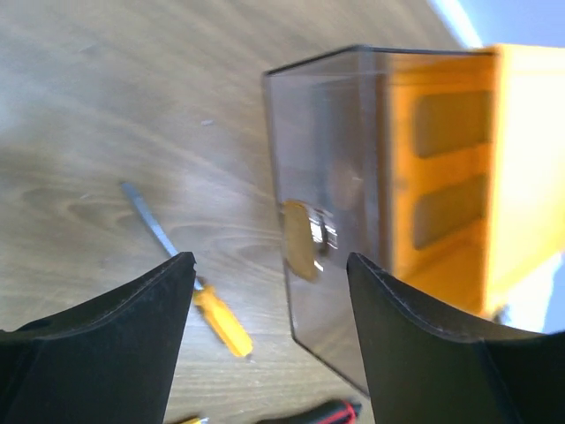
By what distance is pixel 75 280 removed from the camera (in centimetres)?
20.9

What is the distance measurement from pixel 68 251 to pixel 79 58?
11.1 centimetres

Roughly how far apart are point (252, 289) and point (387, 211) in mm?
126

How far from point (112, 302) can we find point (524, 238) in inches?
10.35

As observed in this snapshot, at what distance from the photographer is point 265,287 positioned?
0.974ft

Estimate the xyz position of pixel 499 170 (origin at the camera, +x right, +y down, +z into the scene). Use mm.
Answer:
(123, -27, 197)

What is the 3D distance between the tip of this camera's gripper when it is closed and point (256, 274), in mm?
144

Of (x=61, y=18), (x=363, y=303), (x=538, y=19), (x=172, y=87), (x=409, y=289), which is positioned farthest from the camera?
(x=538, y=19)

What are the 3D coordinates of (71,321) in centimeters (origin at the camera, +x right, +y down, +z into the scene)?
(-4.8, 2.4, 7.7)

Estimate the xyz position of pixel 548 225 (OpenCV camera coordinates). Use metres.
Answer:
(0.206, 0.007, 0.266)

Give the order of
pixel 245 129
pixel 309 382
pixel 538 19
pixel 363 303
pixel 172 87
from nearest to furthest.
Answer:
pixel 363 303
pixel 172 87
pixel 245 129
pixel 309 382
pixel 538 19

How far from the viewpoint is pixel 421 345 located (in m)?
0.072

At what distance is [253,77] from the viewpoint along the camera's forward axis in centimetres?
25.6

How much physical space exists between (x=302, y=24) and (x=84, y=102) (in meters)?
0.174

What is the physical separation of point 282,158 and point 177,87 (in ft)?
0.309

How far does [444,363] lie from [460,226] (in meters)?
0.281

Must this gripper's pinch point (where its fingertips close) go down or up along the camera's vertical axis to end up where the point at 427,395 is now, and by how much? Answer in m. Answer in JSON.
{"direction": "down", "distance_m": 0.017}

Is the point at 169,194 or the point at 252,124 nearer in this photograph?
the point at 169,194

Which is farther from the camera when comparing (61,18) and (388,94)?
(388,94)

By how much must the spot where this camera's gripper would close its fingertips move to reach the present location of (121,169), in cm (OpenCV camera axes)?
(-9.5, -4.8, 6.5)

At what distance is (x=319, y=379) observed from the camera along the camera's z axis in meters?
0.360

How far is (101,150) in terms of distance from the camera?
0.206 metres

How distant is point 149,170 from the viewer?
0.736 feet

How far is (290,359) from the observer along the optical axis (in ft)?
1.082

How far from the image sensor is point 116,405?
82 mm

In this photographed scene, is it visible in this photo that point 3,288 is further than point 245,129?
No

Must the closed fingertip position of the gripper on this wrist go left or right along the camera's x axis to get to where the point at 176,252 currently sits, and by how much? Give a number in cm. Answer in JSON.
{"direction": "left", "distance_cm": 7.0}
